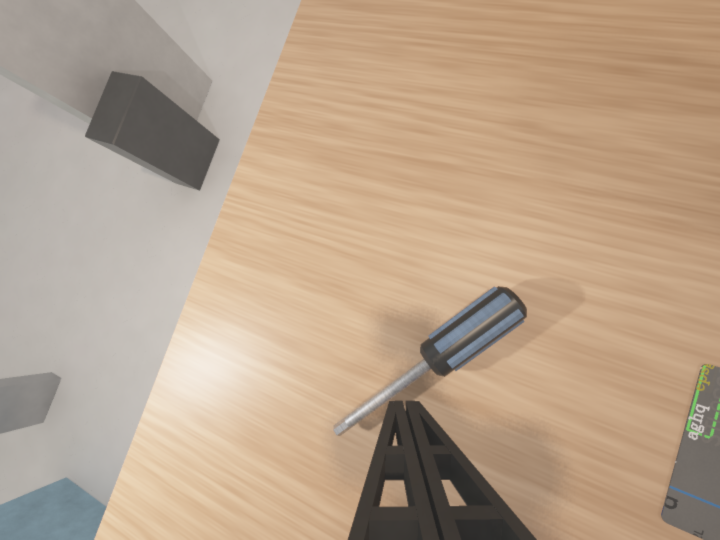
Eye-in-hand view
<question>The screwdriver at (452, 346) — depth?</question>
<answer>~7.2 inches.</answer>
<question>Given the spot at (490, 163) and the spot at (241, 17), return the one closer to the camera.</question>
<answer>The spot at (490, 163).</answer>
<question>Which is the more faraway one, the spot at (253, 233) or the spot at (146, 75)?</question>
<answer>The spot at (146, 75).</answer>
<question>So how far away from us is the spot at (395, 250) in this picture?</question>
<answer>~8.9 inches.</answer>
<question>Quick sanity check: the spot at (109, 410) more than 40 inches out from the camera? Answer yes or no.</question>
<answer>Yes.</answer>
